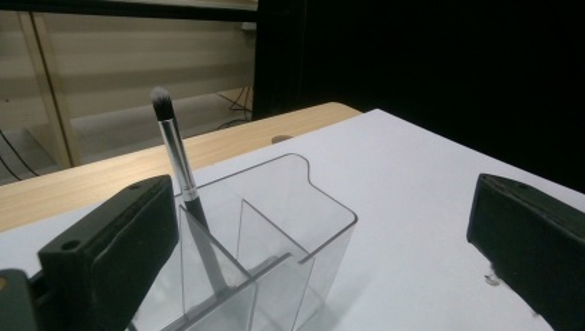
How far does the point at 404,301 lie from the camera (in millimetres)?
239

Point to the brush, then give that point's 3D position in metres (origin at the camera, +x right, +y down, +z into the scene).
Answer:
(173,138), at (-0.051, -0.012, 0.127)

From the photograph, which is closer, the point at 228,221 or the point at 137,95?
the point at 228,221

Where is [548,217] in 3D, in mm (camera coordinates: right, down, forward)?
(53, 11, 61)

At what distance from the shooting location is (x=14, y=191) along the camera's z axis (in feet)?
0.961

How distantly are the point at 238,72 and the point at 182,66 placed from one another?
38.9cm

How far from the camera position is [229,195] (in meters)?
0.172

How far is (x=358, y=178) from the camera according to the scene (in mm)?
383

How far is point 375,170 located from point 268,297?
0.308m

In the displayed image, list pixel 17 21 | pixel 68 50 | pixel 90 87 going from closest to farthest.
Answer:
1. pixel 17 21
2. pixel 68 50
3. pixel 90 87

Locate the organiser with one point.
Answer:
(290, 228)

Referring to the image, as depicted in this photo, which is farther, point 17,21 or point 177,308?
point 17,21

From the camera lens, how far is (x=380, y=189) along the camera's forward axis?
0.371m

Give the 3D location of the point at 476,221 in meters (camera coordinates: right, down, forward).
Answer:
(0.049, 0.015, 0.080)

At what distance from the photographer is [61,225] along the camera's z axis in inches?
9.46

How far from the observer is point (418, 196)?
372mm

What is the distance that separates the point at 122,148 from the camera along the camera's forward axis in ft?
4.874

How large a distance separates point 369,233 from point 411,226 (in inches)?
2.16

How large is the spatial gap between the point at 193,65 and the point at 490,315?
5.317 feet
